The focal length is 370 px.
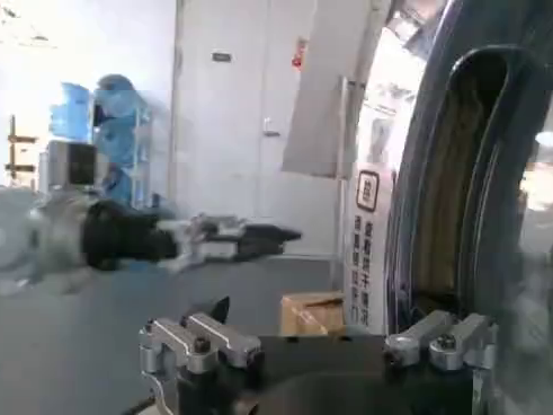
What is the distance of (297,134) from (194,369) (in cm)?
153.6

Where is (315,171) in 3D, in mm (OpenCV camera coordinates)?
(182, -161, 1708)

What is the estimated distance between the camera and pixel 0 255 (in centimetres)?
35.7

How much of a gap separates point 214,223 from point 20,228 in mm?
187

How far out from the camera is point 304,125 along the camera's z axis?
161.1 cm

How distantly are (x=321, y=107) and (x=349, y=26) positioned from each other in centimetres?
34.3

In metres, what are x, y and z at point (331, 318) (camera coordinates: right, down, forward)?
(0.166, 0.332, 1.105)

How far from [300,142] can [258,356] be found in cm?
153.8

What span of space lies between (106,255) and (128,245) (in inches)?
1.04

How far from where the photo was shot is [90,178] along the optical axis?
38.2 centimetres

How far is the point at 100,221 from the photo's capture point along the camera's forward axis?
36.4 cm

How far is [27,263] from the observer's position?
361mm

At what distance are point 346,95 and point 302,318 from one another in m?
1.01

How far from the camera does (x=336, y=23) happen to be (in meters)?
1.51

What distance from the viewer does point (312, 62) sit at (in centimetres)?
153.3

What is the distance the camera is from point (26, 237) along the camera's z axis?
35.8cm

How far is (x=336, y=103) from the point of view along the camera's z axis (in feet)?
5.39

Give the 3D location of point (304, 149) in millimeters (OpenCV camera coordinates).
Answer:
(126, -254, 1647)
